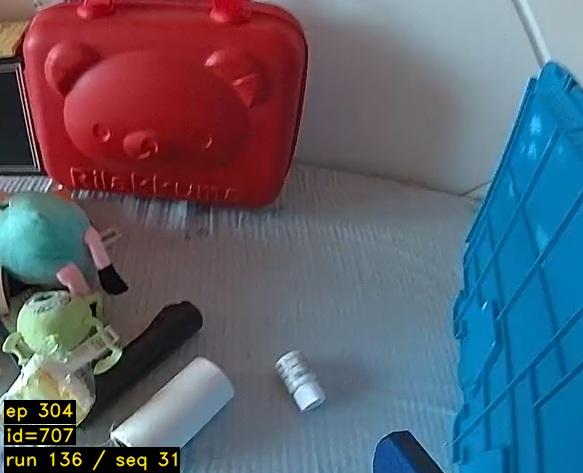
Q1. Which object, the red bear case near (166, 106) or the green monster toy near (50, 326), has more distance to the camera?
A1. the red bear case

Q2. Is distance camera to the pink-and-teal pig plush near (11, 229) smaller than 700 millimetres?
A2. yes

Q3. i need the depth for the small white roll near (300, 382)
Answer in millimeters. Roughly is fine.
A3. 404 millimetres

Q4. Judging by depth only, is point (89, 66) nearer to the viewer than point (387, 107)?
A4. yes

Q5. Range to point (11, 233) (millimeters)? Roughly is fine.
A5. 364 millimetres

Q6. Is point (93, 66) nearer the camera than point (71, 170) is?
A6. yes

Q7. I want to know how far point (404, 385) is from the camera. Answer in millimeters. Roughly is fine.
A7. 452 millimetres

